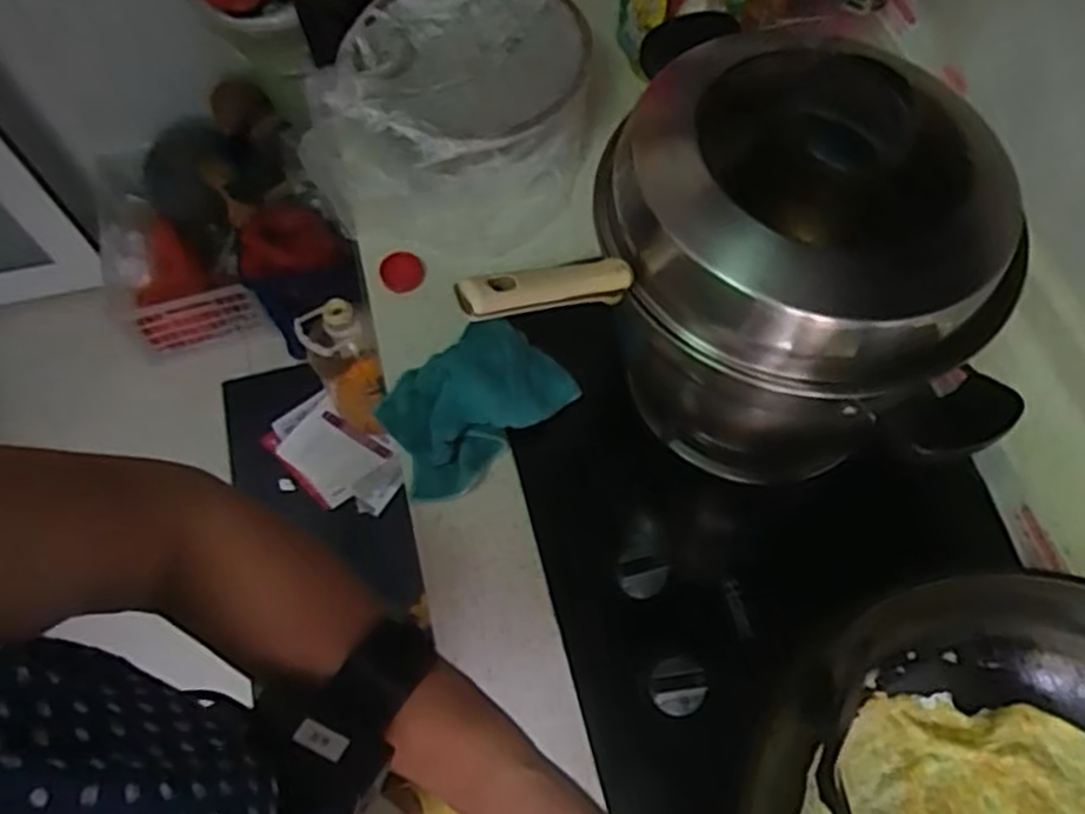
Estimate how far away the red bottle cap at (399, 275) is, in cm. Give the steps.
Endpoints: (378, 271), (426, 271)
Actual size ≈ 4.6 cm
Size in the image = 426 - 378 = 48 px
Focal length ≈ 820 px
Distance = focal length · actual size / size in the image = 820 · 4.6 / 48 = 78.6 cm
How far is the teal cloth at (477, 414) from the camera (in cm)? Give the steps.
Endpoints: (411, 495), (564, 367)
Actual size ≈ 17.4 cm
Size in the image = √((564 - 411)² + (495 - 367)²) = 199 px
Distance = focal length · actual size / size in the image = 820 · 17.4 / 199 = 71.7 cm
